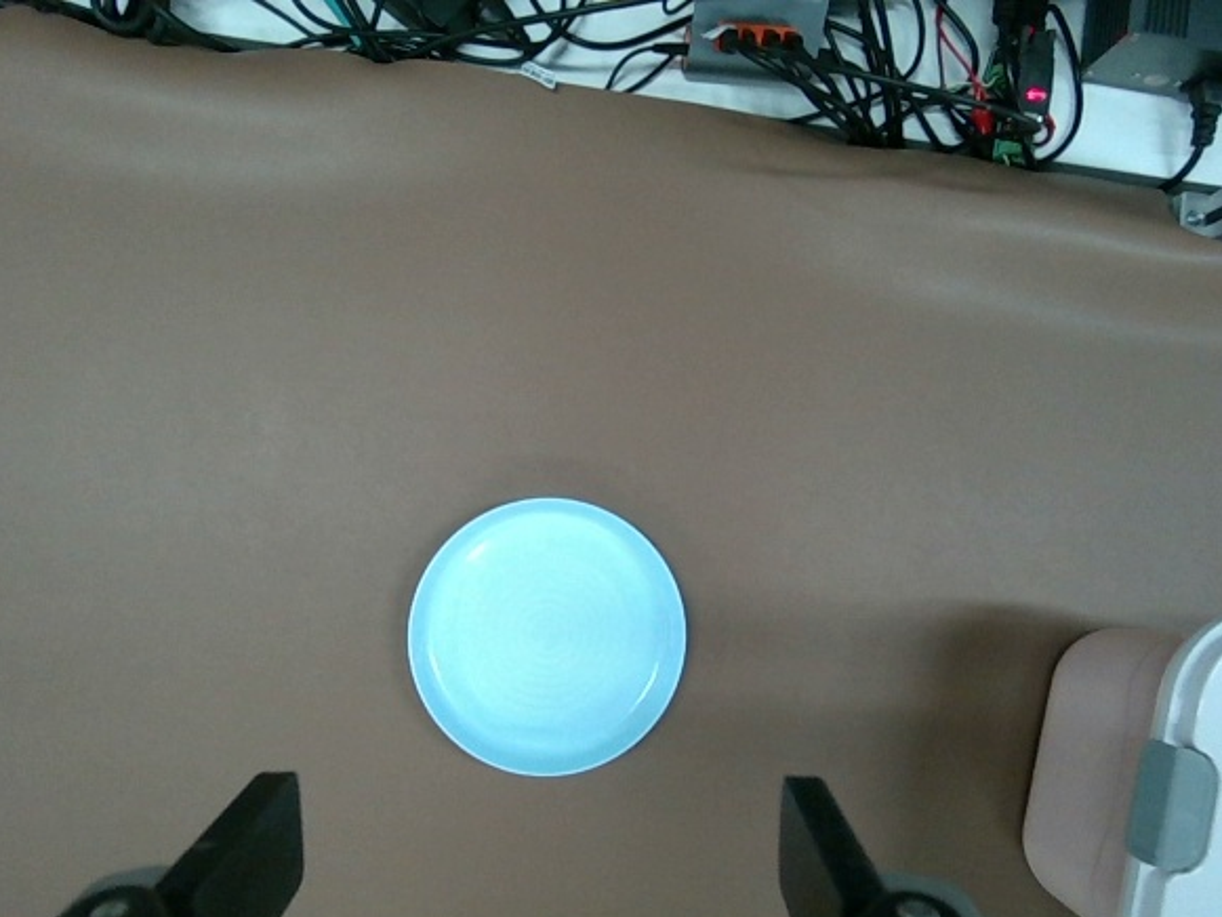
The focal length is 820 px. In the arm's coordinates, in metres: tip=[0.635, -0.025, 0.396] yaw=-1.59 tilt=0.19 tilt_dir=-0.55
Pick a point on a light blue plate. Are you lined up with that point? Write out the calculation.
Light blue plate: at (547, 638)
Where the gripper would land: (524, 647)
Gap right in the picture: about 0.017 m
Gap up in the picture: about 0.006 m
Picture right, in the arm's axes = (cos(yaw), sin(yaw)) = (cos(-1.59), sin(-1.59)) = (-0.019, -1.000)
Picture up, in the arm's axes = (-sin(yaw), cos(yaw)) = (1.000, -0.019)
Move = gap right * picture right + gap up * picture up = 0.017 * (-0.019, -1.000) + 0.006 * (1.000, -0.019) = (0.006, -0.017) m
Goal = tip + move = (0.635, -0.025) + (0.006, -0.017) = (0.641, -0.042) m
Length of the move = sqrt(0.006^2 + (-0.017)^2) = 0.018 m
Lined up (within 0.02 m)? 0.018 < 0.02, so yes
